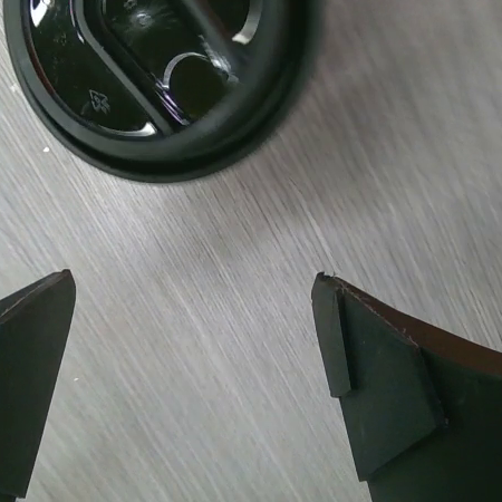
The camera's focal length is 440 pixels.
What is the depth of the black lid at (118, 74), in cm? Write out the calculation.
Actual span: about 7.7 cm
Edge pixels: (17, 74), (305, 74)
Apparent span = 305 - 17 = 288 px
Distance from the camera = focal length * actual span / apparent span = 440 * 7.7 / 288 = 11.8 cm
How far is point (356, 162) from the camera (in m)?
0.21
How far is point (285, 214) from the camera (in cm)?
22.1
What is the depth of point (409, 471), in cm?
8.6
